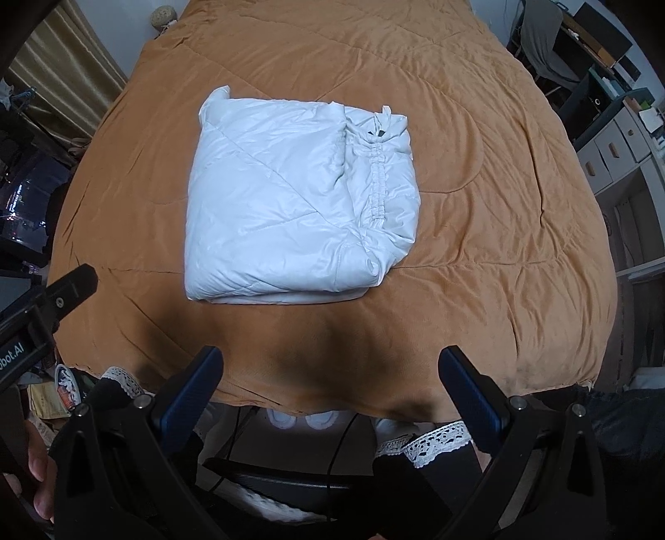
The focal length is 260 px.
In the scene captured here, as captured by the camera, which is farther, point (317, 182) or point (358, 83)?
point (358, 83)

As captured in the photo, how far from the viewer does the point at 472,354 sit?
1.557 ft

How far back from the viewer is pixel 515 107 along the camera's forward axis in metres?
0.64

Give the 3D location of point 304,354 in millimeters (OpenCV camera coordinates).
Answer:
(-47, 160, 500)

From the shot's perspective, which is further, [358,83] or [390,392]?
[358,83]

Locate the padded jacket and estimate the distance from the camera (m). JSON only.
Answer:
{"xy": [299, 200], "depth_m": 0.421}

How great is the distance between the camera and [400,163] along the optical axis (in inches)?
18.19

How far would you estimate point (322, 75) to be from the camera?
69.7 centimetres

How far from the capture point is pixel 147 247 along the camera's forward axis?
0.58 m

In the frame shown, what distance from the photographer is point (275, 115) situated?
479 mm

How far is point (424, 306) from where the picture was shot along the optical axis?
0.51 m

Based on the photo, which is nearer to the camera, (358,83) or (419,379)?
(419,379)

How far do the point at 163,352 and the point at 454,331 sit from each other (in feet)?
2.18

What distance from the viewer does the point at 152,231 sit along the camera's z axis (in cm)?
59.3

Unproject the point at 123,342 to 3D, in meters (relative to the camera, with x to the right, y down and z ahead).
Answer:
(-0.546, 0.178, 0.508)

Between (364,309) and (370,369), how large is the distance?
12.2 centimetres

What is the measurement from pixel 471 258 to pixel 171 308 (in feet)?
2.40

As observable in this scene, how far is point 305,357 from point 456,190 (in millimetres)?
549
